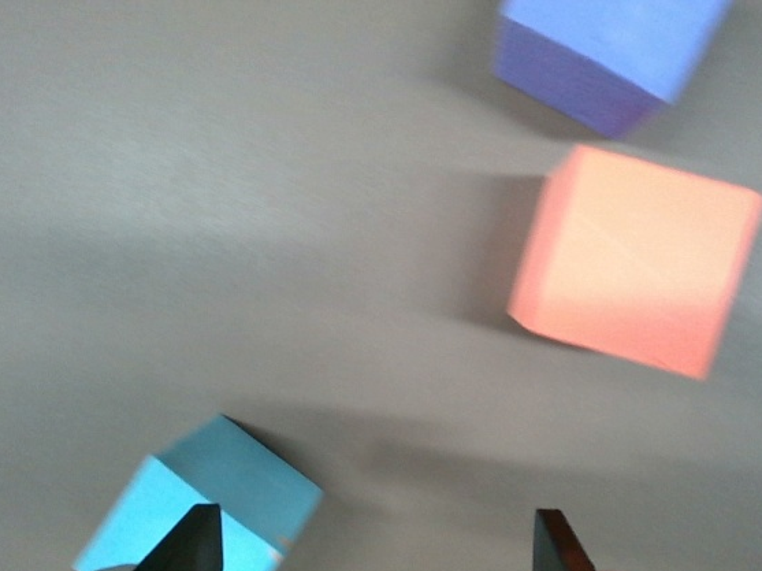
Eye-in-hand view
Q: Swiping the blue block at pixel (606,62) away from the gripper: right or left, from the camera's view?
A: right
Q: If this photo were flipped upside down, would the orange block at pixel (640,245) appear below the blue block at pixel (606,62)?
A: no
